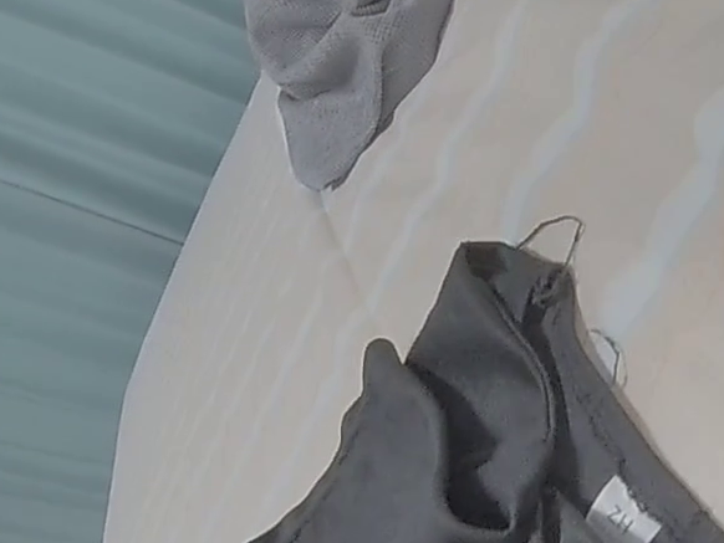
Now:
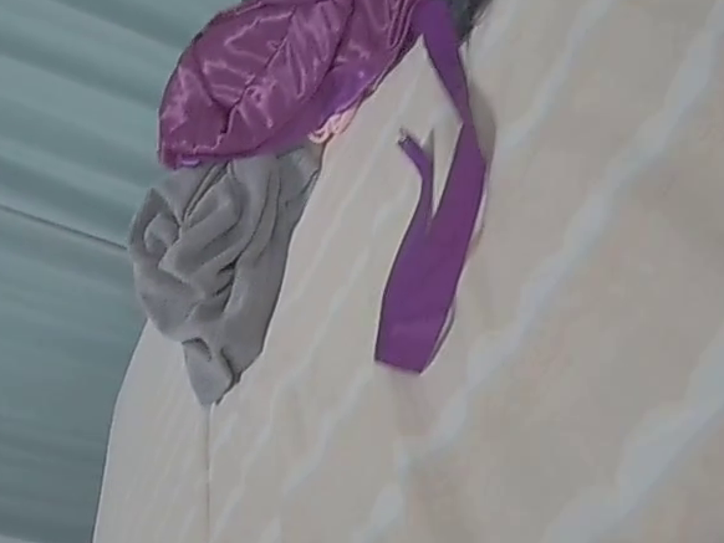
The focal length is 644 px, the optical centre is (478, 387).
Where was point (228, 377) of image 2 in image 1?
[377, 101]
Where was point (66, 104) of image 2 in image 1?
[79, 73]
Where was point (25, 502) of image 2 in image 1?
[22, 532]
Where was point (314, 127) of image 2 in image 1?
out of view
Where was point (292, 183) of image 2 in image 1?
out of view
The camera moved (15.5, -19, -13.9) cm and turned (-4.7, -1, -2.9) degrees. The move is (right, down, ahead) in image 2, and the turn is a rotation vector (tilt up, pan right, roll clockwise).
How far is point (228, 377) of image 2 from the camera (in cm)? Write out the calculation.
Match in image 1: (377, 101)
Lens distortion: too large to triangulate
Depth by eye ≈ 49.3 cm
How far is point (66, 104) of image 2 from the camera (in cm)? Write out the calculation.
Match in image 1: (79, 73)
Lens distortion: too large to triangulate
Depth by eye ≈ 139.8 cm
